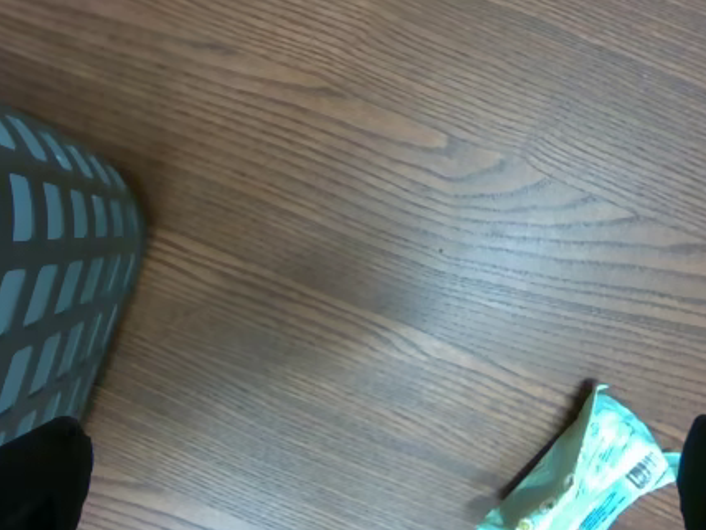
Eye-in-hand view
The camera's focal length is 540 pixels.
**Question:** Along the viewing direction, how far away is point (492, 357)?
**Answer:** 34.6 cm

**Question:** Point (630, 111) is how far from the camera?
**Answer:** 33.3 cm

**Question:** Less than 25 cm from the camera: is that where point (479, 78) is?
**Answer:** no

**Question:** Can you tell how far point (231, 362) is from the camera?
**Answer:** 35.2 cm

